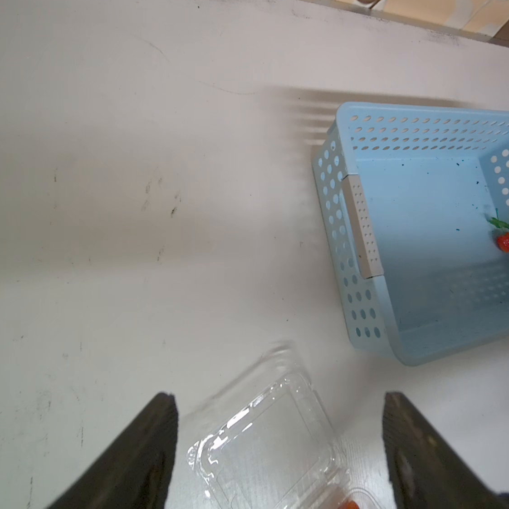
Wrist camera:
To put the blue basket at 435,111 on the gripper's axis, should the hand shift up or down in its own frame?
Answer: up
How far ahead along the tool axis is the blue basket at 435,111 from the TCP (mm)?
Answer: 270 mm
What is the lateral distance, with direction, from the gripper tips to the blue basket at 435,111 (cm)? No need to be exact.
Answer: 16 cm right
